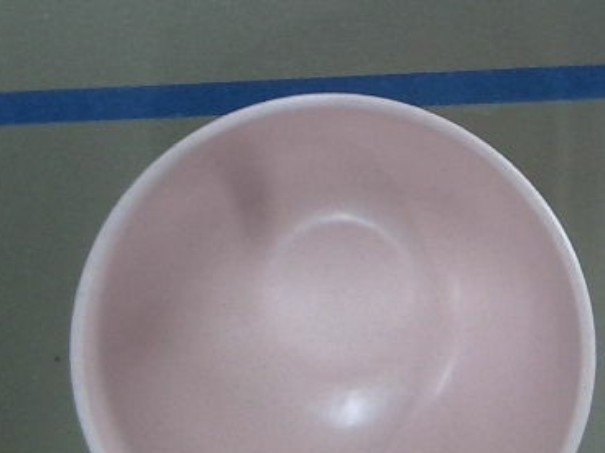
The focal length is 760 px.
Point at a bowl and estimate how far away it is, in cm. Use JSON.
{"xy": [333, 333], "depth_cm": 21.8}
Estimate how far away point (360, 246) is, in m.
0.217
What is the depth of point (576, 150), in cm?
22.5
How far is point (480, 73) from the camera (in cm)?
22.4
